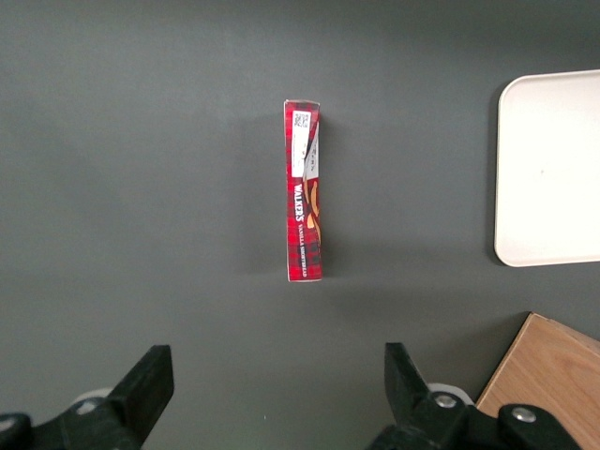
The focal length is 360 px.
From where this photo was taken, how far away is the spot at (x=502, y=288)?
It's 54.8 centimetres away.

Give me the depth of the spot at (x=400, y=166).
Close to 51.4 centimetres.

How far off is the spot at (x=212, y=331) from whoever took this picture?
Depth: 56.5 centimetres.

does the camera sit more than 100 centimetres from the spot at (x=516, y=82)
No.

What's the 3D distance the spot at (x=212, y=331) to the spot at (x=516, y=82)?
Looks like 56.3 centimetres.

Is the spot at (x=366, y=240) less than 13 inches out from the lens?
No.

